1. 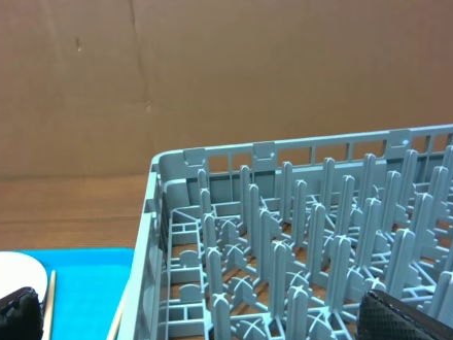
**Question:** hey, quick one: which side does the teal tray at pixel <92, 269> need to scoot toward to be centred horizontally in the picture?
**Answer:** right

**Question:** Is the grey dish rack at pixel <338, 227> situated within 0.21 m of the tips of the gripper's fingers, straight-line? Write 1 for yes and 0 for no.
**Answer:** 0

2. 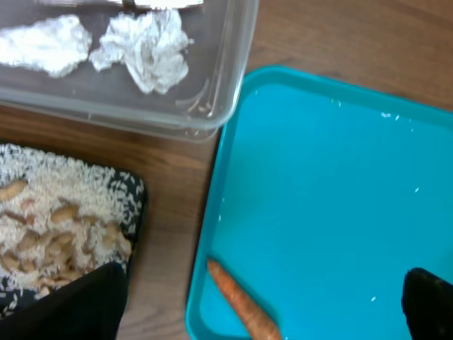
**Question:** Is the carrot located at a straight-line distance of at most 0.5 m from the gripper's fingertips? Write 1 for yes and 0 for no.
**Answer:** 1

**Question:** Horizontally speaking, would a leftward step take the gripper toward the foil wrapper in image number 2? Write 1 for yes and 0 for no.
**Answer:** 1

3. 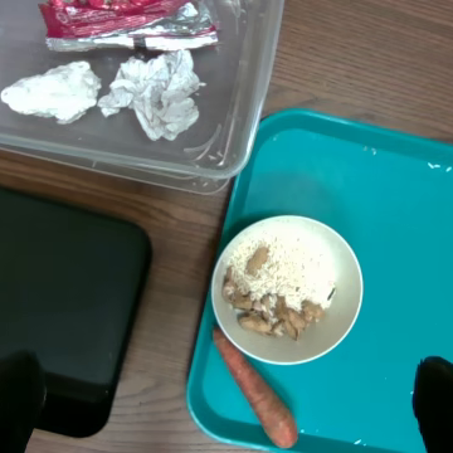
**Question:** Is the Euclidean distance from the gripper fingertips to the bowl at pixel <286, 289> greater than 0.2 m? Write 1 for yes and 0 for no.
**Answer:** 1

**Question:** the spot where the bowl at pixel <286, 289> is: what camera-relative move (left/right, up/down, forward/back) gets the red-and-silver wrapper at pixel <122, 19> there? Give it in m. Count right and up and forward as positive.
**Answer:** (0.126, -0.206, 0.044)

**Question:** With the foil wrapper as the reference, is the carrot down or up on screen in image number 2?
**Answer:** down

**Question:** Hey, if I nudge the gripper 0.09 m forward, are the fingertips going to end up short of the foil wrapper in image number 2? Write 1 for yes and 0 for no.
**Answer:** 1

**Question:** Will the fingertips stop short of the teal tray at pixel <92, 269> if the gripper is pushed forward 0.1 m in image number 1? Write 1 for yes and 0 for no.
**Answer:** 1

